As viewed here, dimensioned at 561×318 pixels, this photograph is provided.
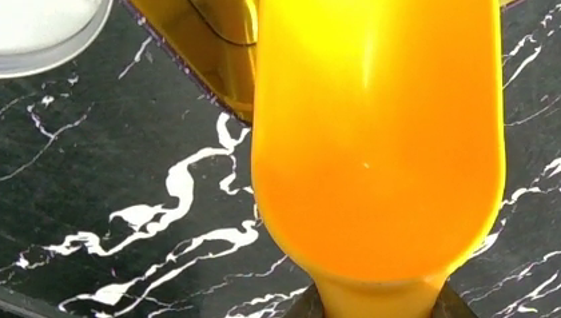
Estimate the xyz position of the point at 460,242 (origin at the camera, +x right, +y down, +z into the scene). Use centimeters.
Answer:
(3.8, 1.8, 11.9)

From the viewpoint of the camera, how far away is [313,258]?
0.12 meters

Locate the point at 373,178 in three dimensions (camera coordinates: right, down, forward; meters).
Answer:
(0.021, 0.004, 0.130)

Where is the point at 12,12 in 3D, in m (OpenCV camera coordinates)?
(-0.084, -0.046, 0.208)

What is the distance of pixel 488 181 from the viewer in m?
0.12

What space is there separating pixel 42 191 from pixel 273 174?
0.542ft

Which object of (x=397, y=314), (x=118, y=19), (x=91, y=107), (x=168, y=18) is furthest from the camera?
(x=91, y=107)

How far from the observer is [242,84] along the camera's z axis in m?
0.18

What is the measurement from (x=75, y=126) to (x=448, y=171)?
0.17 meters

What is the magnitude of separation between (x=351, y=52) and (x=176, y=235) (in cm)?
18.3

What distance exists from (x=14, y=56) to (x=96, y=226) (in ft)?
0.30

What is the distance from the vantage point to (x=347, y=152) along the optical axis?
0.13 meters

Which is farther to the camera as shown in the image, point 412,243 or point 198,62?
point 198,62

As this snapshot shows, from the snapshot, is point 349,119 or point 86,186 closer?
point 349,119

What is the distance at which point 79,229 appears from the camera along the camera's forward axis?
0.28 m

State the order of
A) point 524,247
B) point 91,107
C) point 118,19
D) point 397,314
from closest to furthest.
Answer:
point 397,314 → point 118,19 → point 91,107 → point 524,247

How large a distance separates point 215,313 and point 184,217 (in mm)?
87

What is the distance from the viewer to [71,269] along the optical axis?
0.985ft

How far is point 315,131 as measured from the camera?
0.14 metres

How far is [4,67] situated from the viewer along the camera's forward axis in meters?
0.22

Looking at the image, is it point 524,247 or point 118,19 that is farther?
point 524,247

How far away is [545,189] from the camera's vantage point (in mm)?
313

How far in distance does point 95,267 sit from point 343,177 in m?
0.21
